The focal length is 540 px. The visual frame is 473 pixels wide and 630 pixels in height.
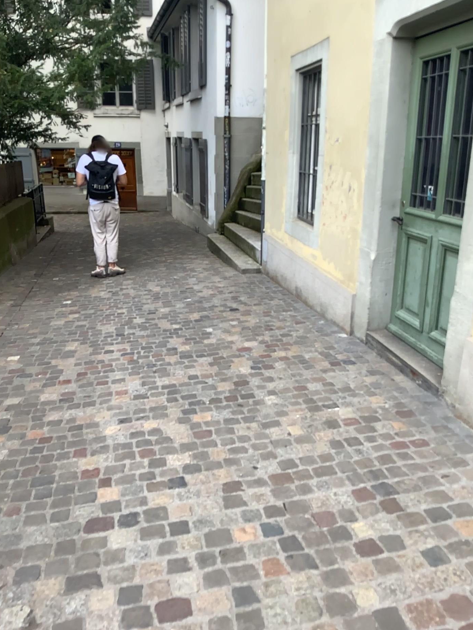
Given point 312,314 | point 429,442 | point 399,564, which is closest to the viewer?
point 399,564

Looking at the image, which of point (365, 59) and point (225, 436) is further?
point (365, 59)

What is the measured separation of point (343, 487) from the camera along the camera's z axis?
2.33 metres

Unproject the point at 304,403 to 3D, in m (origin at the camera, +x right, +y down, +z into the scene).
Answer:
(0.40, 0.52, 3.14)

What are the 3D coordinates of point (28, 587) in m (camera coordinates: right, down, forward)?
(-0.71, 0.94, 1.87)

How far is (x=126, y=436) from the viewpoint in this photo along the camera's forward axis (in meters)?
2.86

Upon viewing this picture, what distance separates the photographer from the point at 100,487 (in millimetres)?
2415

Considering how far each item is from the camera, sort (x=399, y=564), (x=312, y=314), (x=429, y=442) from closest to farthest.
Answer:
1. (x=399, y=564)
2. (x=429, y=442)
3. (x=312, y=314)

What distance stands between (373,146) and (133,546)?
2.98m

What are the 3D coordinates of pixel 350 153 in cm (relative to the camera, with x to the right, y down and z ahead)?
(87, -123, 409)

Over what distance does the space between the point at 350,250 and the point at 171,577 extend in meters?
2.89

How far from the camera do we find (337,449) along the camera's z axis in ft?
8.62

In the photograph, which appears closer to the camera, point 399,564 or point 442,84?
point 399,564

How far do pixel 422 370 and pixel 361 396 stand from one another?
496mm

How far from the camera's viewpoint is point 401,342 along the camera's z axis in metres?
3.84

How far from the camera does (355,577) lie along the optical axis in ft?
6.04

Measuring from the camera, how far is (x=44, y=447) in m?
2.80

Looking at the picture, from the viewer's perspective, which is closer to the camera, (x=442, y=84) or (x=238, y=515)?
(x=238, y=515)

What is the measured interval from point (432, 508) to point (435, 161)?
210cm

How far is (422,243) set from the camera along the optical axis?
140 inches

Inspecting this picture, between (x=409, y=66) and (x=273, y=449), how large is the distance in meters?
2.60

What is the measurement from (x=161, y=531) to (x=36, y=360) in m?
2.33

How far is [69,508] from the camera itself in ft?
7.50
